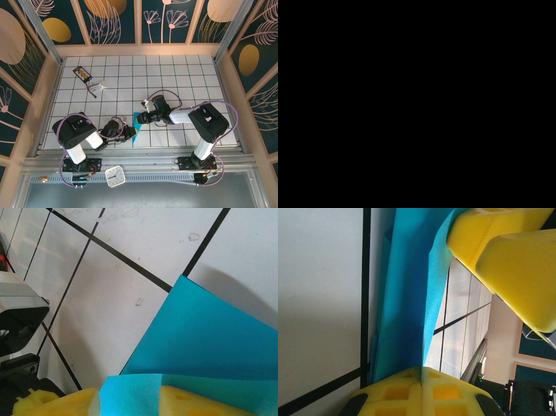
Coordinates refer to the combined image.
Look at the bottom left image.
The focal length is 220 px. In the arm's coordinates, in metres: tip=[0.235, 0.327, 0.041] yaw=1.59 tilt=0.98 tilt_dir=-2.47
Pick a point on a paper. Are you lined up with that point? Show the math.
Paper: at (211, 343)
Going straight down, the gripper lands at: (139, 396)
Gap right in the picture ≈ 0.034 m
Gap up in the picture ≈ 0.021 m
Picture right, in the arm's axes = (cos(yaw), sin(yaw)) = (cos(1.59), sin(1.59)) = (-0.019, 1.000)
Picture up, in the arm's axes = (-sin(yaw), cos(yaw)) = (-1.000, -0.019)
Move = gap right · picture right + gap up · picture up = 0.034 · (-0.019, 1.000) + 0.021 · (-1.000, -0.019) = (-0.022, 0.034) m
New position = tip + move = (0.235, 0.327) + (-0.022, 0.034) = (0.213, 0.361) m
Length of the move = √((-0.022)² + 0.034²) = 0.040 m
Lined up (within 0.02 m)? 0.040 ≥ 0.02, so no
